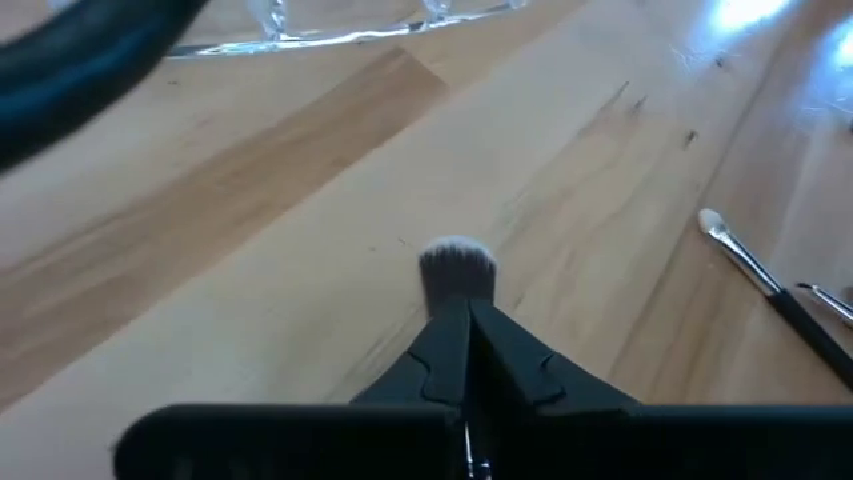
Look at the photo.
Query: To widen the gap between the makeup brush located at (789,308) and the fluffy brush located at (457,262) by moving only the fluffy brush located at (457,262), should it be shoved right or left in the image?
Result: Left
Query: Would an arrow drawn from the gripper pointing away from the makeup brush located at (789,308) aim to the right or left?
Result: Left
